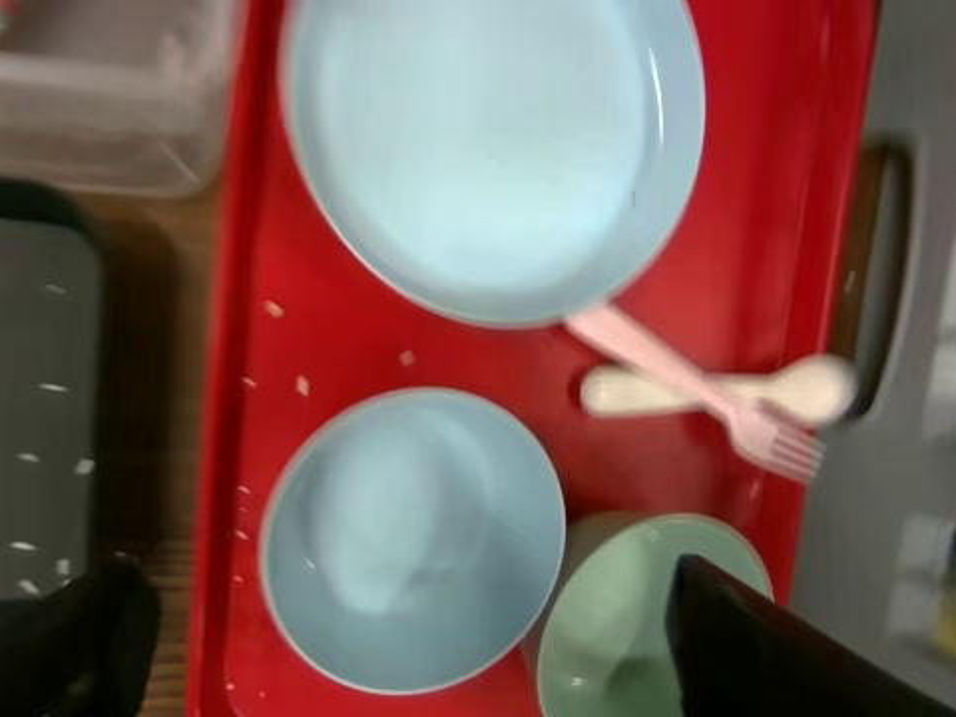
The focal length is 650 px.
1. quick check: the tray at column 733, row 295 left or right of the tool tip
right
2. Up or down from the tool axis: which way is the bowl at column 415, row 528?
down
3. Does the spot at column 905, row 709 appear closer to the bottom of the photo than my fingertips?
yes
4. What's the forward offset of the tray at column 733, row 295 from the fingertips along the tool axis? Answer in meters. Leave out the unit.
0.236
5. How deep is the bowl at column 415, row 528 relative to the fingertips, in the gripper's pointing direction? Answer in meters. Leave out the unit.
0.156
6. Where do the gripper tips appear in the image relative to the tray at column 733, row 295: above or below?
below
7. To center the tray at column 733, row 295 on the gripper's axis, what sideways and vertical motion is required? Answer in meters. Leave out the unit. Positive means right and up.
[0.162, -0.041]
